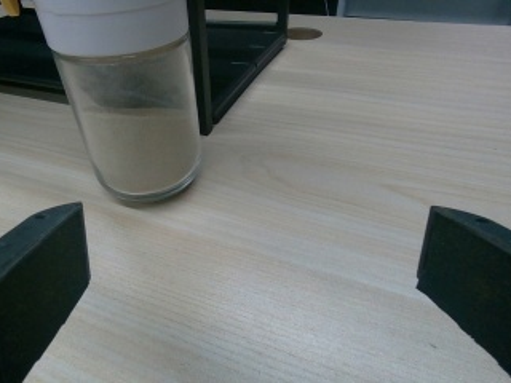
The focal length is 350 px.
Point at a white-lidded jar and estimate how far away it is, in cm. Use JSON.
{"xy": [117, 40], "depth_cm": 14.0}
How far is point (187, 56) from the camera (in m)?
0.169
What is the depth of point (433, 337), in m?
0.135
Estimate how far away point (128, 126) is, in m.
0.167
